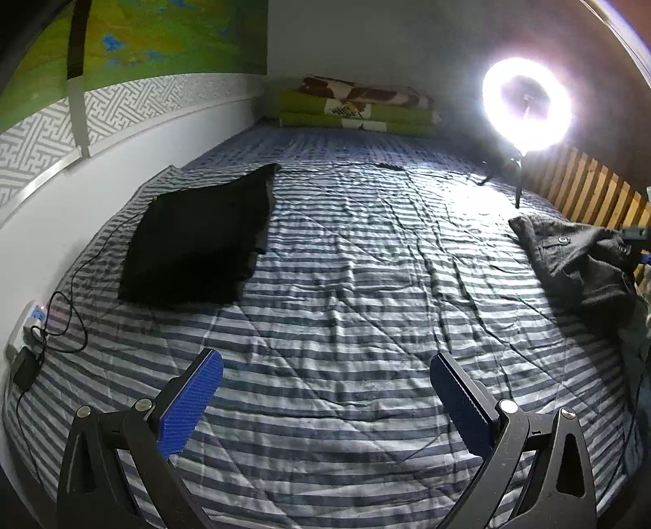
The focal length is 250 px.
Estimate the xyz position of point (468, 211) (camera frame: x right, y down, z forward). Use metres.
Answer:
(0.328, -0.144, 0.495)

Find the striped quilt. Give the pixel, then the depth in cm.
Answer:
(346, 293), 31.6 cm

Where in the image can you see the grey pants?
[578,261]

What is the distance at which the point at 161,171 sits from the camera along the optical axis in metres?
0.65

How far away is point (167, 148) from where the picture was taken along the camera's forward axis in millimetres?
636

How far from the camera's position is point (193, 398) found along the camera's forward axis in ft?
0.26

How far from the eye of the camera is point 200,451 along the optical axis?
17.0 cm

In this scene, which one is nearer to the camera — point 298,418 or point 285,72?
point 298,418

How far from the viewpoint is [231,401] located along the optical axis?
213mm

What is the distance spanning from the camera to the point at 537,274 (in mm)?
339

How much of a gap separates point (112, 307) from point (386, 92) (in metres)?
1.43

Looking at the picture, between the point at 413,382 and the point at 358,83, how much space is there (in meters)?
1.75

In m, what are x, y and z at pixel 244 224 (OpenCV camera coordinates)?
(-0.102, -0.065, 0.308)

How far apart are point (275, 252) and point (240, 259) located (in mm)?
100

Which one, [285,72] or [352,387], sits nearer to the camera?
[352,387]

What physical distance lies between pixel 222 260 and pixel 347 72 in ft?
5.45

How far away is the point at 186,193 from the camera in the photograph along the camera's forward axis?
0.39 metres

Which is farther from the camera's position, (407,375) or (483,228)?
(483,228)

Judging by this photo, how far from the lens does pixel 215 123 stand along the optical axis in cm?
89.9
